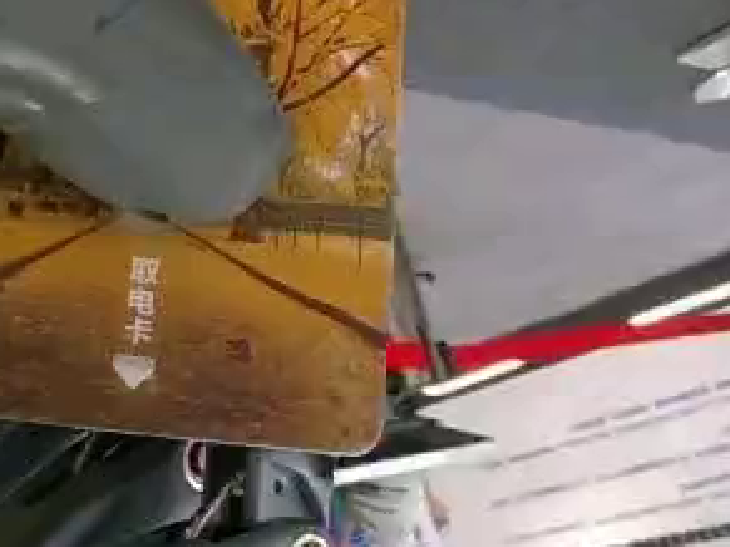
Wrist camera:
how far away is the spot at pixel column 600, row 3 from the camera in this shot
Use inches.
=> 111.4 in
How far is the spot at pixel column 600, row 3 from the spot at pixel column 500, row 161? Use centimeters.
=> 106.4 cm
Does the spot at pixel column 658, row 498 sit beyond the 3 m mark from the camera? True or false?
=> true
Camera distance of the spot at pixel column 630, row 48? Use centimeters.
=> 319.2 cm
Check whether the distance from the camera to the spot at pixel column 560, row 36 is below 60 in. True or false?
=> false
